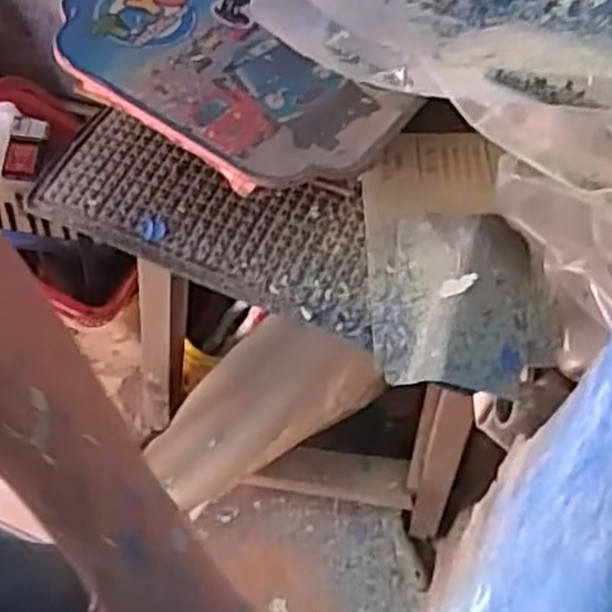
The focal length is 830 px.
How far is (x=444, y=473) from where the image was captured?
1089 mm

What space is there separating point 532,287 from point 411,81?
0.262 m

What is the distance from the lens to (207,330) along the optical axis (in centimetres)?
121.7

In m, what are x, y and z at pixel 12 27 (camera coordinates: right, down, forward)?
(-0.526, -0.501, 1.433)

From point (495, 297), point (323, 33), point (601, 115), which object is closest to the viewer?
point (601, 115)

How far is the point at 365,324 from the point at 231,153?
0.581ft

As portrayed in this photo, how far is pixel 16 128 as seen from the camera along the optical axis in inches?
46.60

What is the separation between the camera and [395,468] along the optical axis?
119.0 centimetres

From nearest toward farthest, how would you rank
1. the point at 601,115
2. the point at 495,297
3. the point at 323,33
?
1. the point at 601,115
2. the point at 323,33
3. the point at 495,297

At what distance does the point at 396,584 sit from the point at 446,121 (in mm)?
760

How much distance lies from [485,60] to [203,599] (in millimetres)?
320

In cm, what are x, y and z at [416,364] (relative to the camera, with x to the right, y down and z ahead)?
(8.3, 4.3, 65.4)

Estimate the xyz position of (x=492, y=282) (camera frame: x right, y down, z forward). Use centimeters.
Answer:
(14.6, -2.1, 67.3)

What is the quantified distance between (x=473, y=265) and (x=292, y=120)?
18.3 centimetres

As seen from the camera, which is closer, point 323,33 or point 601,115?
point 601,115

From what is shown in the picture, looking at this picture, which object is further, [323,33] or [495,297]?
[495,297]

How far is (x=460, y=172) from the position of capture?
0.745 meters

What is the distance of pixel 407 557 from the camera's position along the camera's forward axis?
1.283 metres

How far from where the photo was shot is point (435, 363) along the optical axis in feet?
2.091

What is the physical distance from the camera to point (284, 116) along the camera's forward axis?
0.644 m

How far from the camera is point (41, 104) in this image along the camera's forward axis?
1.324 m

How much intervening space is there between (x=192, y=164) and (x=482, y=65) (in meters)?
0.333
